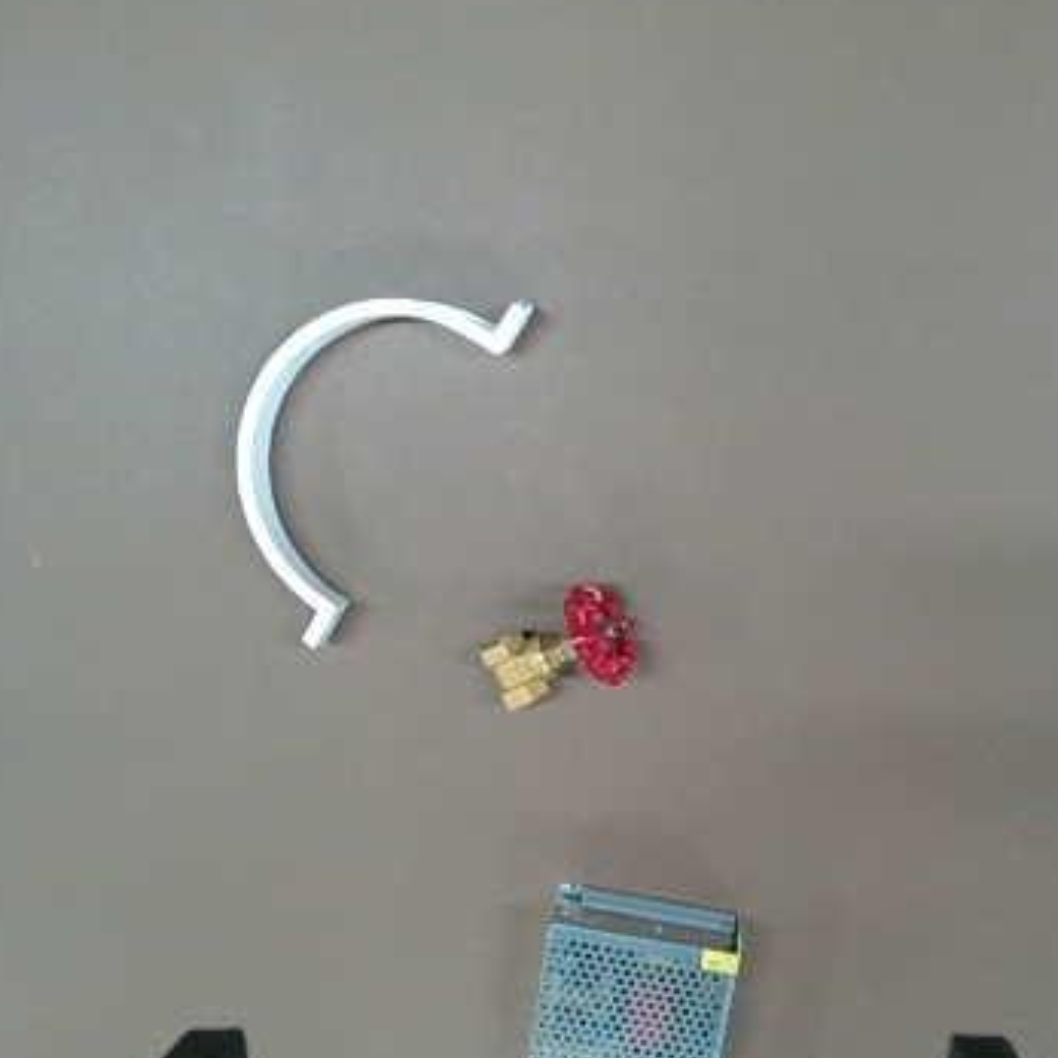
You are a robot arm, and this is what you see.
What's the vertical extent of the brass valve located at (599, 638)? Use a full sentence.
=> The brass valve located at (599, 638) rises 4.4 centimeters from the table.
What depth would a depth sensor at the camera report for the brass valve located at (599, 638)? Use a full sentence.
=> Judging by eye, the brass valve located at (599, 638) is 56.6 centimeters from the camera.
